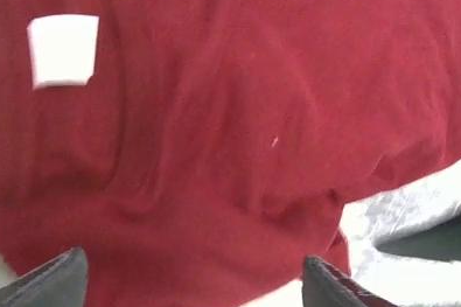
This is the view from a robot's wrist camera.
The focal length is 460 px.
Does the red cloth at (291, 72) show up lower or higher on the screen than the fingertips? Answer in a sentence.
The red cloth at (291, 72) is higher in the image.

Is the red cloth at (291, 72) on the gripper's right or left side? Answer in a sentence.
That's right.

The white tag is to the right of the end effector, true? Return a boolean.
false

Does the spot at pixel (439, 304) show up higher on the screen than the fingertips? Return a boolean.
False.

